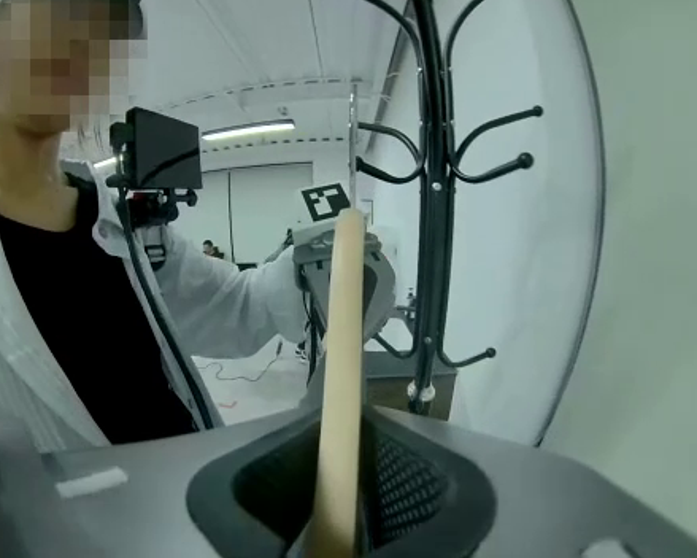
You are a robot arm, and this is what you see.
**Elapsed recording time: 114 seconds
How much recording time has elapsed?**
114 seconds

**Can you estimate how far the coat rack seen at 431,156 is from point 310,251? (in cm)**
21.6 cm

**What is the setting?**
It is an indoor room with pale walls and a ceiling light.

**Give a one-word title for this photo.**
Workspace

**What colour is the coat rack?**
The coat rack is black.

